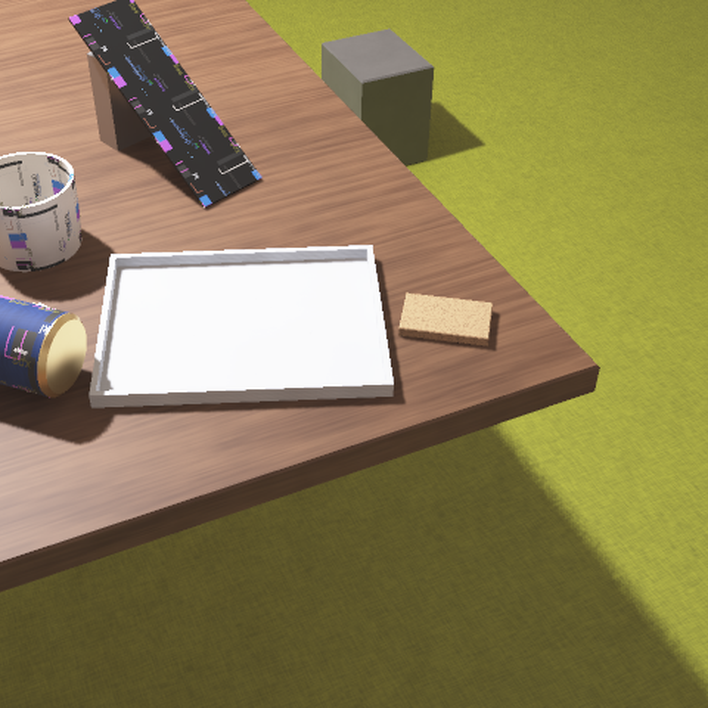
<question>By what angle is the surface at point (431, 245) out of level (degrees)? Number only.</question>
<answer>0</answer>
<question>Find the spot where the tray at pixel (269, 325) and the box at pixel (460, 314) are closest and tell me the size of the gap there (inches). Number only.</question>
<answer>0.5</answer>
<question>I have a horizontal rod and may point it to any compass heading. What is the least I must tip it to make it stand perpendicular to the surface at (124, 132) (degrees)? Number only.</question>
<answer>0</answer>
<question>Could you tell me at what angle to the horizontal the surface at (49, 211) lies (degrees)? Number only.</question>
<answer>90</answer>
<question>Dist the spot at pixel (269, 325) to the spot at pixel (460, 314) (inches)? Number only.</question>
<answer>6.2</answer>
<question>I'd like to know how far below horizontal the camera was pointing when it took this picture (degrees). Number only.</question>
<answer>42</answer>
